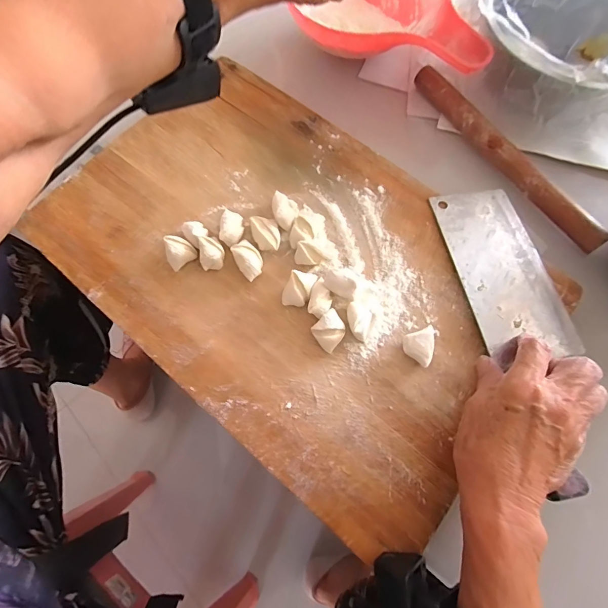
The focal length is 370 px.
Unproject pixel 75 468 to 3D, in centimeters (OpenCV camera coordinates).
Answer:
(-43.6, 31.3, 70.3)

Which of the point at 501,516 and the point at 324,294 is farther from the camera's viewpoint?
the point at 324,294

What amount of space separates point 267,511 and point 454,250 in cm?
59.6

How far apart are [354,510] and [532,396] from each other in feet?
0.512

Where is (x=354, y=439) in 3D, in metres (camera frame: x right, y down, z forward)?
(0.041, 0.112, 0.307)

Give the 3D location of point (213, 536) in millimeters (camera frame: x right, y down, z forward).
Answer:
(-168, 431, 688)

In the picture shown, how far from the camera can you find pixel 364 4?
492 millimetres

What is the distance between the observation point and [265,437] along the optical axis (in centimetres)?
30.6

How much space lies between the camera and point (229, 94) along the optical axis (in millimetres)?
421

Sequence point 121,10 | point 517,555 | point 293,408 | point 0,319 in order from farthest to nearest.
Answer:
1. point 0,319
2. point 293,408
3. point 517,555
4. point 121,10

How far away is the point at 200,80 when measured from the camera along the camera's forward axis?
0.297 metres

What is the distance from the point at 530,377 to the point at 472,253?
5.52 inches

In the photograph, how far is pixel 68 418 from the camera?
0.743m

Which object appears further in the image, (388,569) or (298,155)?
(298,155)

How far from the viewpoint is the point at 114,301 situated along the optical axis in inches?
13.54

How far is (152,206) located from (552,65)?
1.374ft

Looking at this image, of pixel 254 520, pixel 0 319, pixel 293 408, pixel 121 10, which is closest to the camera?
pixel 121 10

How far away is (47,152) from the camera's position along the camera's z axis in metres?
0.208

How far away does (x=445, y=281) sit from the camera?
0.354m

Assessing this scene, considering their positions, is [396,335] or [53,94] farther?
[396,335]

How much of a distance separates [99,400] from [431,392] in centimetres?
70.8

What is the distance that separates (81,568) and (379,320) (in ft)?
1.241

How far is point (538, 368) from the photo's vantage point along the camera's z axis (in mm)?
268
